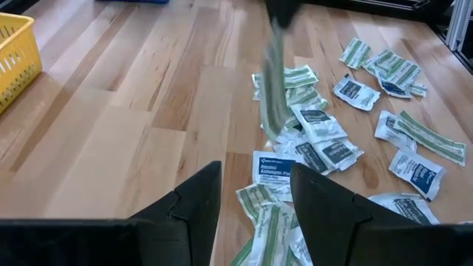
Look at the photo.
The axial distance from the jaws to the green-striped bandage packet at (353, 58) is 31.0 cm.
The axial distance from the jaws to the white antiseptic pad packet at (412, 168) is 13.6 cm.
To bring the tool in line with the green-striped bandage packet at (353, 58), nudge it right.
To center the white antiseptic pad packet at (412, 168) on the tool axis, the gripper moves 18.1 cm right and 6.9 cm down.
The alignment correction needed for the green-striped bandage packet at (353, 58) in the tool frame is 17.7 cm right and 4.0 cm up.
